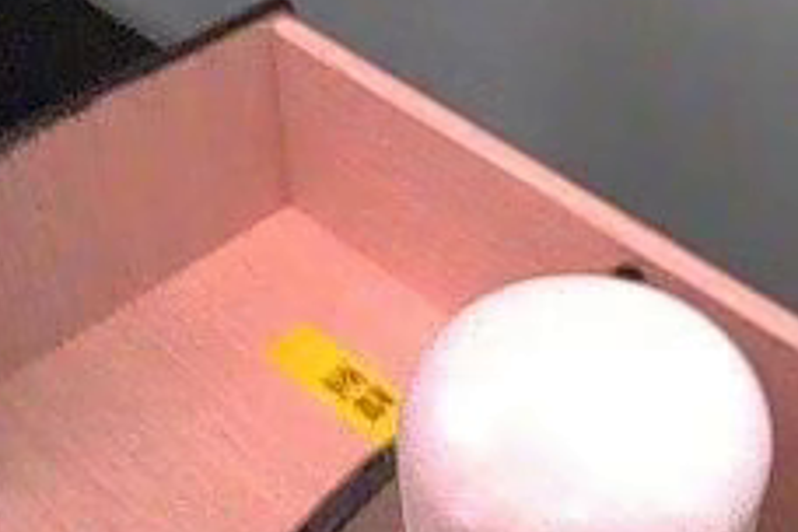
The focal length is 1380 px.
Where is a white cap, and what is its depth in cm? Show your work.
Location: (586, 421)
Endpoints: (404, 490), (761, 490)
Span in the image = 761 − 404 = 357 px
Physical span ≈ 3.1 cm
Distance = focal length × physical span ÷ span in the image = 1380 × 3.1 ÷ 357 = 12.0 cm
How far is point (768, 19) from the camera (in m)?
0.33
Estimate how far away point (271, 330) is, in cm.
31.0
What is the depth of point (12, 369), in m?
0.30
